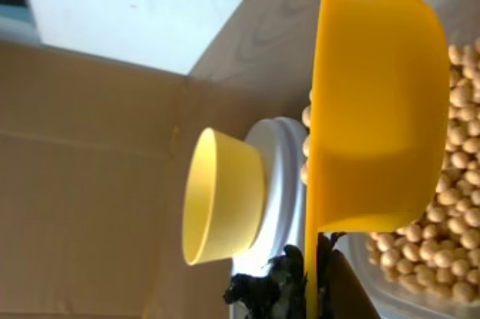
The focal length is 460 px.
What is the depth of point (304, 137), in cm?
39.0
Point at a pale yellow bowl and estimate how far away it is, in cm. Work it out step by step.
Location: (225, 182)
Opposite edges: (216, 259), (233, 138)
Size in pixels = √((233 − 216)² + (259 − 138)²) = 122 px
Real size ≈ 10.0 cm
Distance from the camera = focal length × real size / size in pixels = 460 × 10.0 / 122 = 37.7 cm
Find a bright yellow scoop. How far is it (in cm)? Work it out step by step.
Location: (381, 64)
Opposite edges: (310, 150), (442, 158)
Size in pixels = √((442 − 310)² + (158 − 150)²) = 132 px
Real size ≈ 2.8 cm
Distance from the camera = focal length × real size / size in pixels = 460 × 2.8 / 132 = 9.8 cm
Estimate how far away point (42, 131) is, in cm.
107.1
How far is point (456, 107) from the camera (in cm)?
17.5
